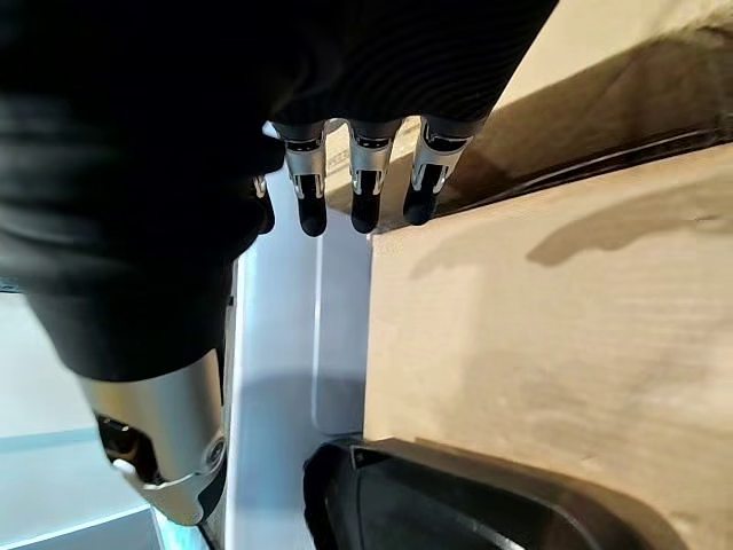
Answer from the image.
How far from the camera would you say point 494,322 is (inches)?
roughly 9.5 in
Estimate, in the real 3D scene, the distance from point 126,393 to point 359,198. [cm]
roughly 12.7 cm
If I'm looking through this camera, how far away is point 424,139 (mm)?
roughly 124 mm
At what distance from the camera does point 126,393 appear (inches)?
roughly 2.4 in
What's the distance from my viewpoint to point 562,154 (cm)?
roughly 24.0 cm
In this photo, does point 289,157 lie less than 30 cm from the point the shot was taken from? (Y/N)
Y
